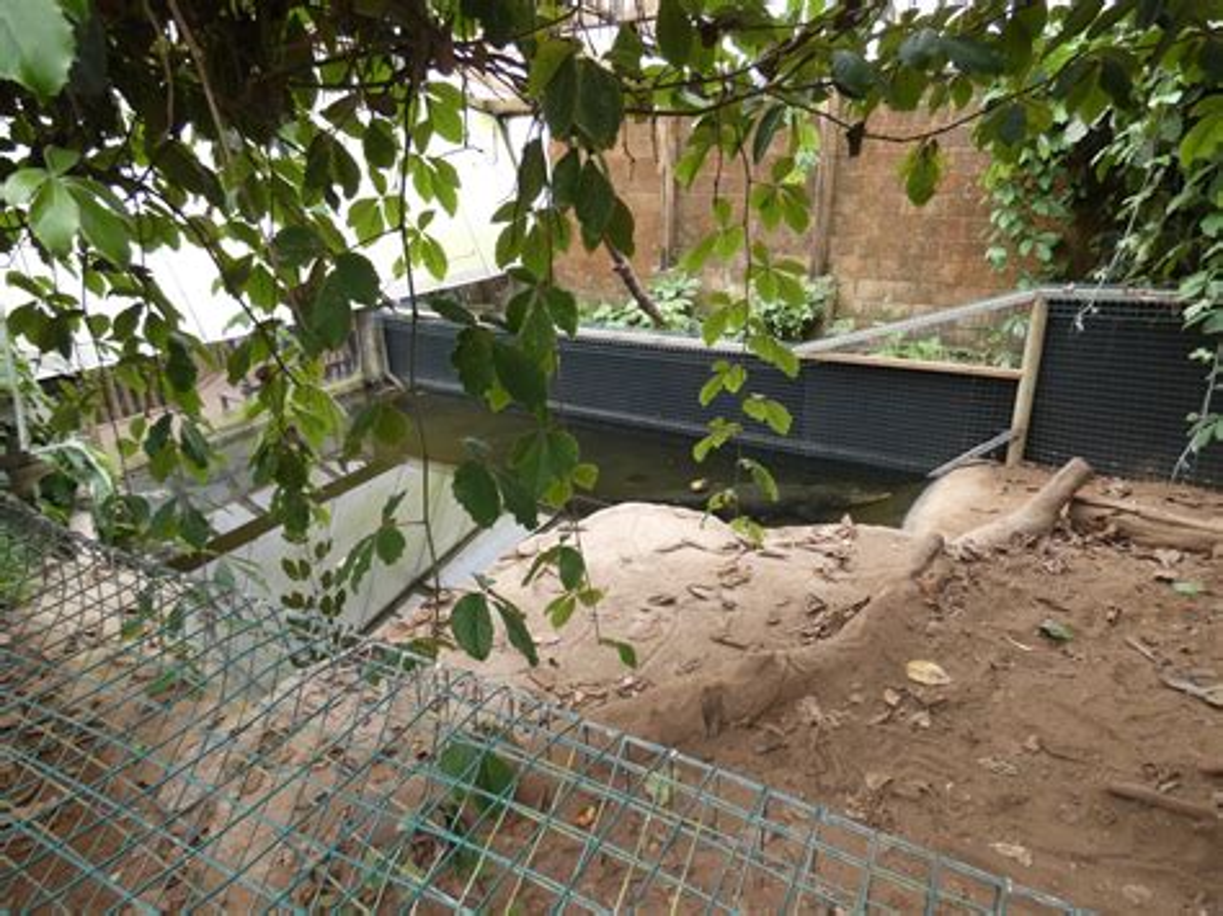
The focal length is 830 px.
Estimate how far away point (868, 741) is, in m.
2.519
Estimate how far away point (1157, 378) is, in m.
4.158
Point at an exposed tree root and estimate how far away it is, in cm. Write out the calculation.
Location: (839, 651)
Edges: (648, 739), (1087, 476)
Apparent span = sqrt((1087 - 648)^2 + (739 - 476)^2) = 512 px
Real span ≈ 163.8 cm
Depth = focal length * real span / apparent span = 830 * 163.8 / 512 = 265.5 cm
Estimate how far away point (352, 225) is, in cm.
188.6
